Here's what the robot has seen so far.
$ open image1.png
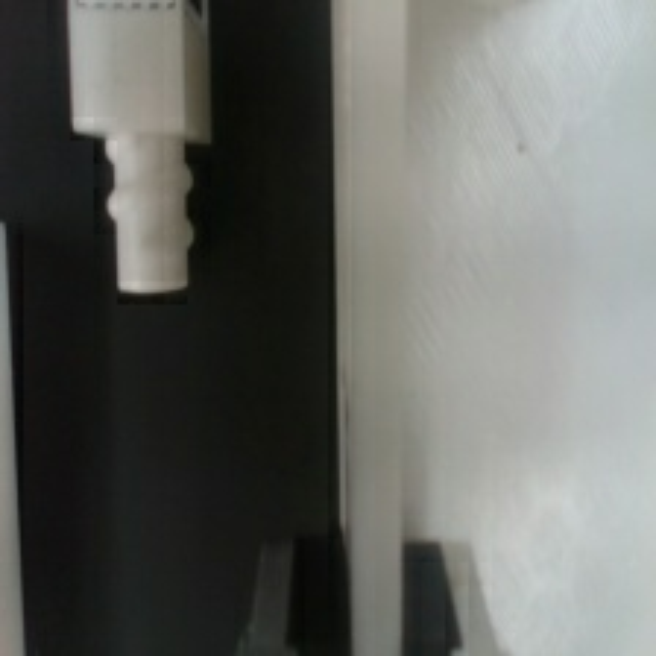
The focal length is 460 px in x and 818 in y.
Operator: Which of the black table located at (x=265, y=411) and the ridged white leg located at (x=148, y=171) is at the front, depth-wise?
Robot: The ridged white leg
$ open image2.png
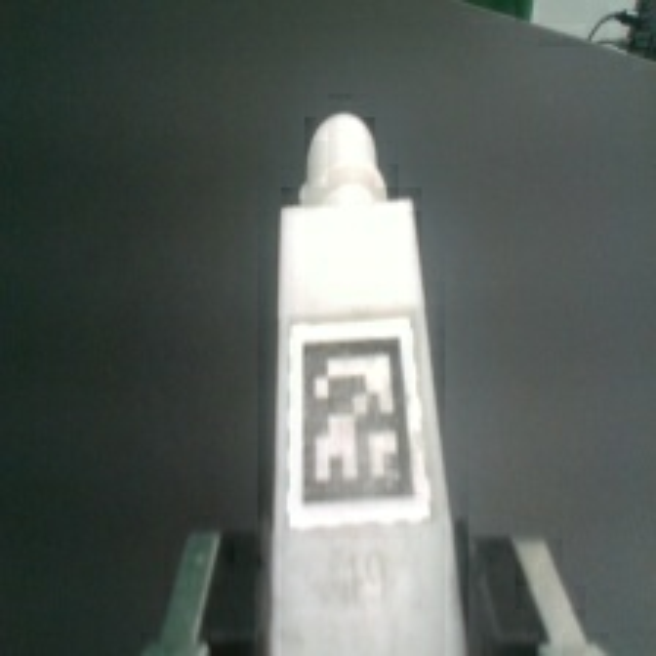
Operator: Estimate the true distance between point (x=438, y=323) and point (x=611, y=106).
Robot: 0.081 m
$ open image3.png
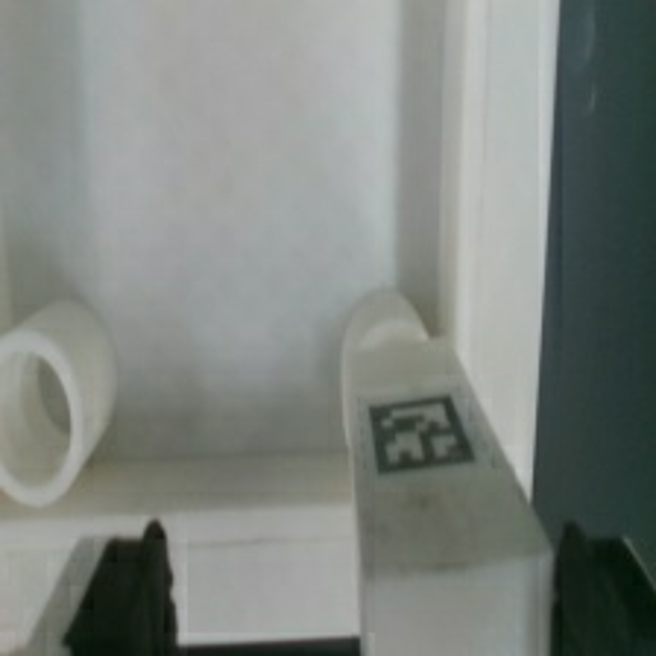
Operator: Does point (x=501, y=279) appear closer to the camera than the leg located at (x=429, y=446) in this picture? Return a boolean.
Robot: False
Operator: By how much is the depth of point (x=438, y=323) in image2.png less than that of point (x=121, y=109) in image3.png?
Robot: 0.027 m
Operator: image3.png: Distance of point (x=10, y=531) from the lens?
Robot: 0.148 m
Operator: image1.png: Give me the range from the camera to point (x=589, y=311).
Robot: 0.135 m
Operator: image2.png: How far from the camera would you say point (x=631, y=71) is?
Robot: 0.163 m
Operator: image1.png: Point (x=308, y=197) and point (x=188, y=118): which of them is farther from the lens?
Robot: Point (x=308, y=197)
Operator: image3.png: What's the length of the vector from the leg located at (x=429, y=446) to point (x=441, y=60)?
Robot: 0.090 m
